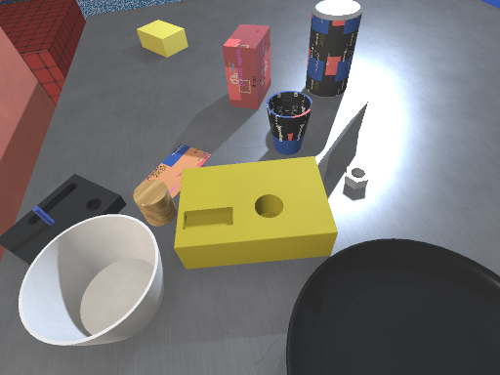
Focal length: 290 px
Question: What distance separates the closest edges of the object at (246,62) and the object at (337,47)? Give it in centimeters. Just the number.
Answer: 5.9

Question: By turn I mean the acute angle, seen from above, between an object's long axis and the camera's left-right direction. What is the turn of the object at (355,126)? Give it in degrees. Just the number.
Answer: 55

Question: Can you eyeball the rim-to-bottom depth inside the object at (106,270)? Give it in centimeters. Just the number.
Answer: 5.9

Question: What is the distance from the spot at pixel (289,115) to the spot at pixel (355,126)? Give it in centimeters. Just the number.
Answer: 8.7

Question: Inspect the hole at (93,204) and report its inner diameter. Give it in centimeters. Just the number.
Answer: 1.8

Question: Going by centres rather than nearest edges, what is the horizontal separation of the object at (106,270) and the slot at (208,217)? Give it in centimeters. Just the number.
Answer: 10.4

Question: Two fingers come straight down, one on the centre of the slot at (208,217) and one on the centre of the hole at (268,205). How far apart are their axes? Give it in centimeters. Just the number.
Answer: 6.0

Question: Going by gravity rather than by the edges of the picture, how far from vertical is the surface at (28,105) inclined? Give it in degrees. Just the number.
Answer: 0

